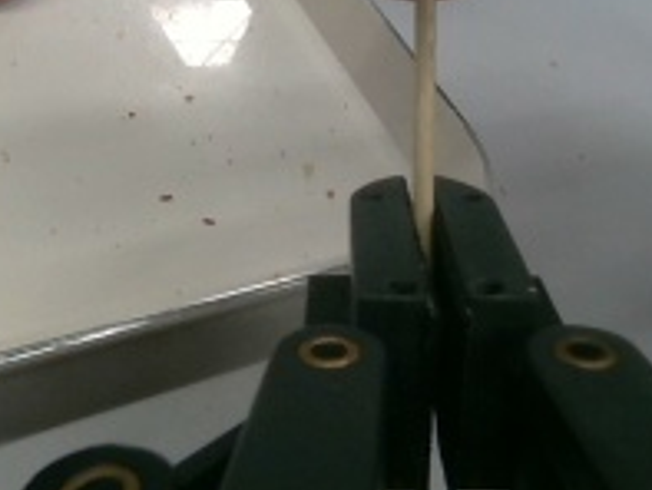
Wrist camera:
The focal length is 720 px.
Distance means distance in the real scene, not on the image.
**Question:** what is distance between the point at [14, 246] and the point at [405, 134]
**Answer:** 9.9 cm

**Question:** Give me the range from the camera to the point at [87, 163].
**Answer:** 15.4 cm

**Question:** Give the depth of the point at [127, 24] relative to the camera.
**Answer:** 18.5 cm

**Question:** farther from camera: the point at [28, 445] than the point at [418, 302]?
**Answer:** yes

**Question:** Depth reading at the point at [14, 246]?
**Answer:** 13.7 cm

